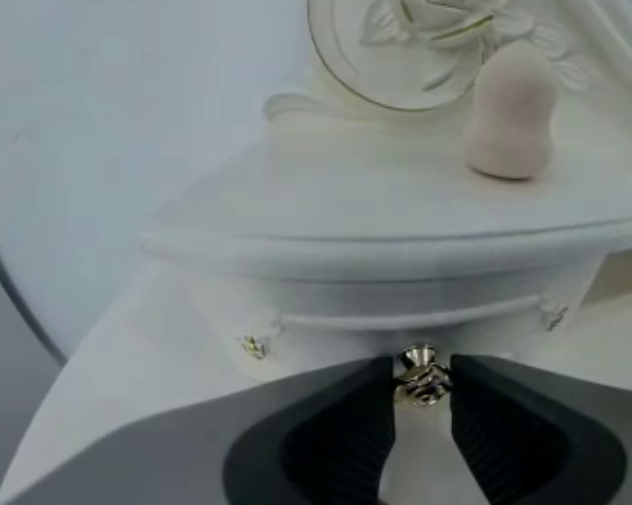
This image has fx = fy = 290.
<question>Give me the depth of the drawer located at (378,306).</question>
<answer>Roughly 9.9 centimeters.</answer>
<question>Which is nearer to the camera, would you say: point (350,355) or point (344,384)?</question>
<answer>Point (344,384).</answer>
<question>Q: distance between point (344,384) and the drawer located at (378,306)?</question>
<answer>Roughly 2.8 centimeters.</answer>
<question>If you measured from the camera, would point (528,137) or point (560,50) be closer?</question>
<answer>Point (528,137).</answer>
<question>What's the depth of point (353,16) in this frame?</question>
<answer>Roughly 13.8 centimeters.</answer>
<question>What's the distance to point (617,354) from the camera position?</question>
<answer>Roughly 9.8 centimeters.</answer>
